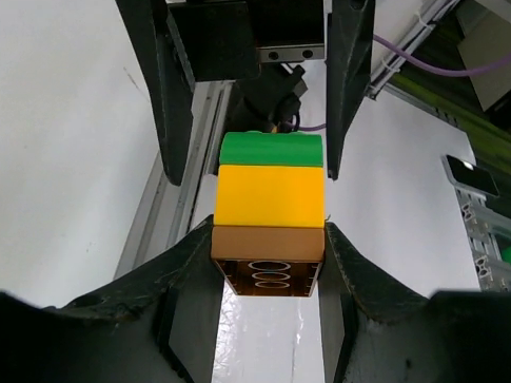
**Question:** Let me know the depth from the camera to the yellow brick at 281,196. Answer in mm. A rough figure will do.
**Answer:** 122 millimetres

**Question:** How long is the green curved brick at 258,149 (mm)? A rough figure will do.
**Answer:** 32 millimetres

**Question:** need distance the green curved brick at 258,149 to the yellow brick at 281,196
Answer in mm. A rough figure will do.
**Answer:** 18 millimetres

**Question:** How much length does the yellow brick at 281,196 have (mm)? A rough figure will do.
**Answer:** 31 millimetres

